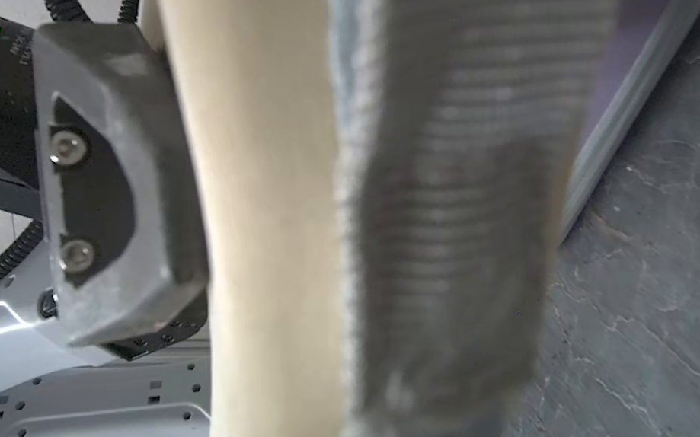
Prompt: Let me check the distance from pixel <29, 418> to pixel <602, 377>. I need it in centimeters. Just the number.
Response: 35.3

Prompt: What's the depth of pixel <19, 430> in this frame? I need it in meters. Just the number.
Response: 0.350

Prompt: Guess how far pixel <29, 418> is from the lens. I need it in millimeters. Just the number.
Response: 353

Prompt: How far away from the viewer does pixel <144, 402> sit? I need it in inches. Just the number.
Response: 14.4

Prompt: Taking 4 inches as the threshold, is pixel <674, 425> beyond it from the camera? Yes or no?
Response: Yes.

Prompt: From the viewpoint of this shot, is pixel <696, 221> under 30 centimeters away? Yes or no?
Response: Yes.

